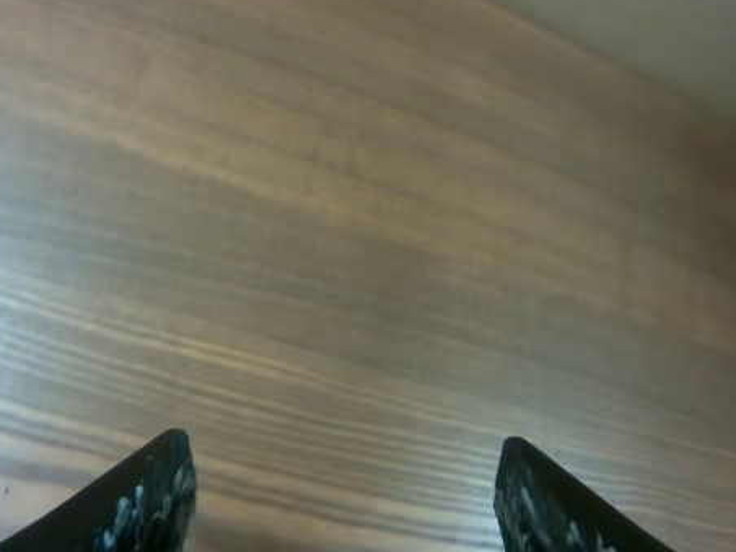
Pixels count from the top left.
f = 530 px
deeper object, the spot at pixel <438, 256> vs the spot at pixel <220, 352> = the spot at pixel <438, 256>
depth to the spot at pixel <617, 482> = 19.4 inches
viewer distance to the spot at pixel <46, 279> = 14.1 inches
